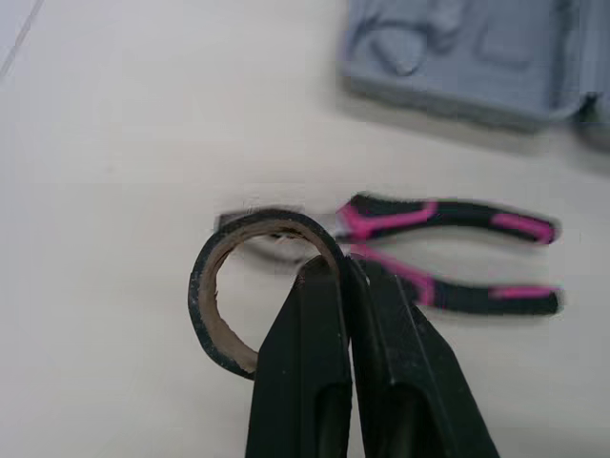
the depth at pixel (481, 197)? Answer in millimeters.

Close to 189 millimeters.

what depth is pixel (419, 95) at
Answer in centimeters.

I'd say 19.4 centimeters.

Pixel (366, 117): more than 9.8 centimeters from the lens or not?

yes

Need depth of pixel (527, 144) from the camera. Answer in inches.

It's 7.6 inches away.

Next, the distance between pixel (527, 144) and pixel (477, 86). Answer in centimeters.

Somewhere around 4.0 centimeters.

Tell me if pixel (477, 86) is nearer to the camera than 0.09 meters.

no

